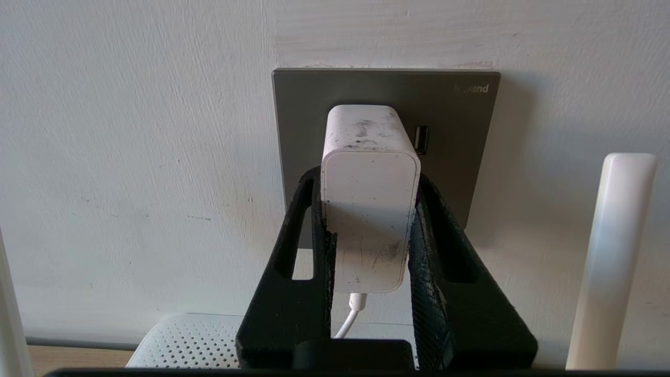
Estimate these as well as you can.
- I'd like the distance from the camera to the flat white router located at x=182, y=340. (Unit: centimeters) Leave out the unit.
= 20.2
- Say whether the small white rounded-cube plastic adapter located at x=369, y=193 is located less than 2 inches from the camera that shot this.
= no
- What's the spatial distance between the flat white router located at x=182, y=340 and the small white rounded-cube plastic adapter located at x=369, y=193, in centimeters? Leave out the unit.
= 16.6
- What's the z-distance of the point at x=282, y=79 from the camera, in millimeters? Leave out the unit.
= 136
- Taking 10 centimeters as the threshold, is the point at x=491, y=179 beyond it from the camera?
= yes
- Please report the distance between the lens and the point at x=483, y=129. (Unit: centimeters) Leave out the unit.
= 14.2
